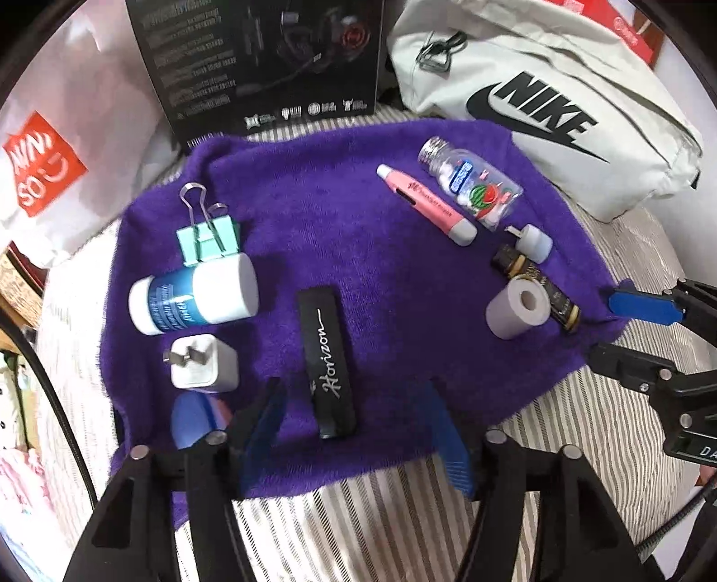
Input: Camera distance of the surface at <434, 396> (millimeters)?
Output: 98 millimeters
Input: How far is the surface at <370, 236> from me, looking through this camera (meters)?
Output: 0.18 meters
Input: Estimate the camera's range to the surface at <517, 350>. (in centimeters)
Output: 15 centimeters
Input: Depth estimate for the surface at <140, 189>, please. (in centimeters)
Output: 20 centimeters
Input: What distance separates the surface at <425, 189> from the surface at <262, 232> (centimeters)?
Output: 12 centimeters
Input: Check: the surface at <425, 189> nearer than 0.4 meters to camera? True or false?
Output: true
